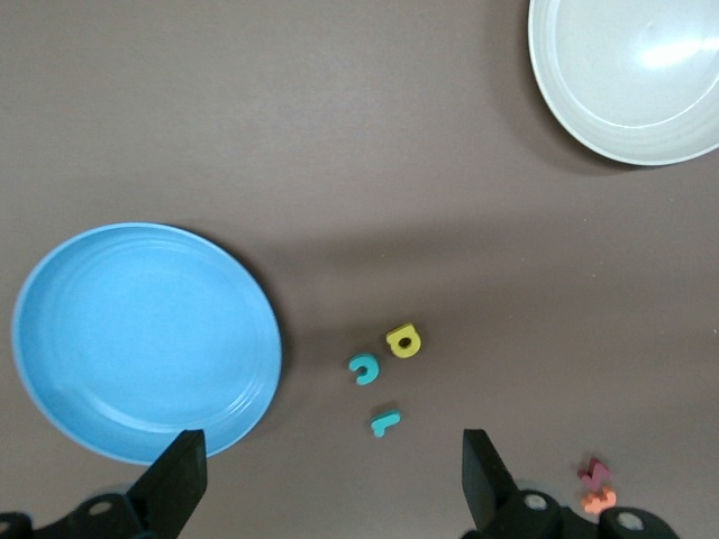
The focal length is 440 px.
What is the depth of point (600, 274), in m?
0.36
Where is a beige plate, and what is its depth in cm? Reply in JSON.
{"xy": [635, 79], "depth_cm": 31.9}
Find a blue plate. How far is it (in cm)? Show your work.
Location: (140, 337)
Edge pixels: (15, 359), (278, 325)
Size in the image = sqrt((278 - 15)**2 + (359 - 325)**2) = 265 px
Real size ~ 19.8 cm
Distance = focal length * real size / size in the image = 440 * 19.8 / 265 = 32.9 cm
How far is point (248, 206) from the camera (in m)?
0.33
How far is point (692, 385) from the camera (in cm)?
38.6
